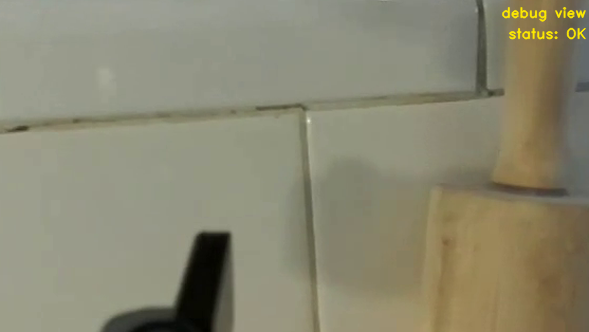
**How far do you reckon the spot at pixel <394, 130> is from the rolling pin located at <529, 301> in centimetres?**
7.4 centimeters

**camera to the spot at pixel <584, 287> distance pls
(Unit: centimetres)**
20.6 centimeters

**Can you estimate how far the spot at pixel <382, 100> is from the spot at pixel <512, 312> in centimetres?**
8.2 centimeters

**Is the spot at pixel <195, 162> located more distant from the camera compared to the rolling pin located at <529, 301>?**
Yes

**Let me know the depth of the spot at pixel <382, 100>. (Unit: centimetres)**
25.3 centimeters

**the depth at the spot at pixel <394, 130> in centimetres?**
25.3 centimeters

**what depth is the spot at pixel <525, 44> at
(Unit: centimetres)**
21.8 centimeters

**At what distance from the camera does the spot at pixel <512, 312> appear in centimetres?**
20.6 centimeters

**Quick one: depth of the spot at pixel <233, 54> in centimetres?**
24.1 centimeters

